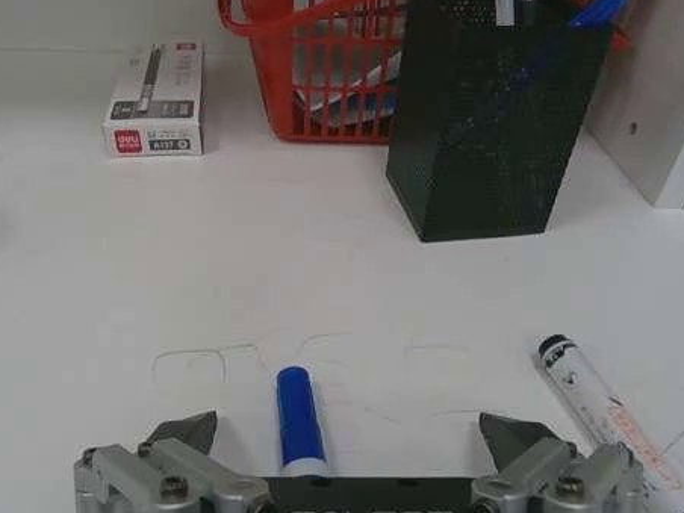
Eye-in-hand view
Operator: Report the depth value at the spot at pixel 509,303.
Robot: Approx. 0.281 meters
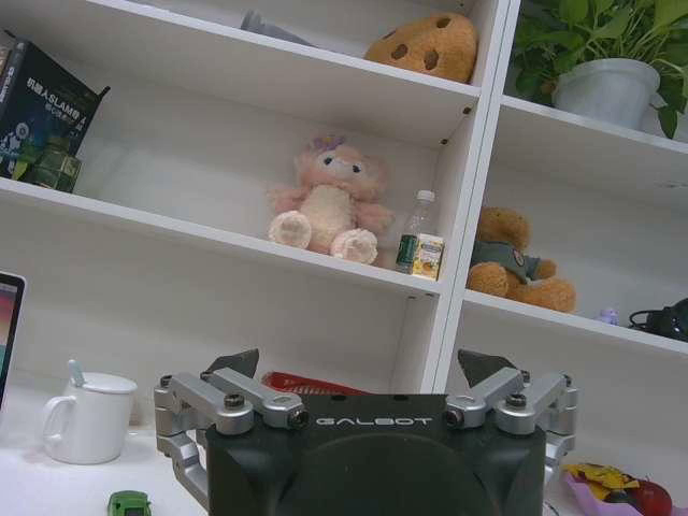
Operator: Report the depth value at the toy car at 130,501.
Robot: Approx. 0.426 meters
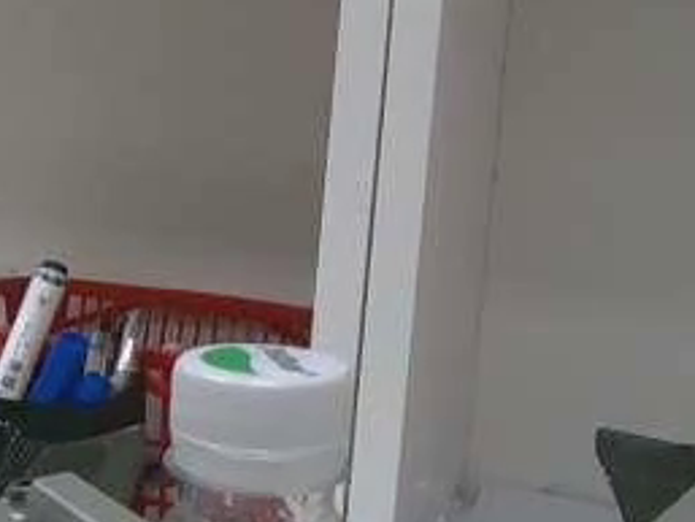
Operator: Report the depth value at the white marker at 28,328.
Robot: Approx. 0.467 meters
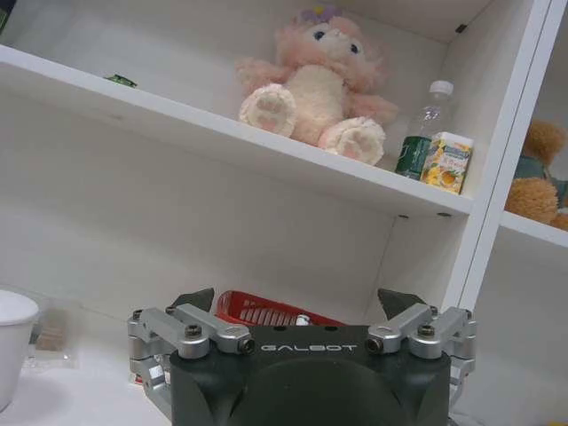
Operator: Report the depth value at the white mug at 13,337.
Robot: Approx. 0.313 meters
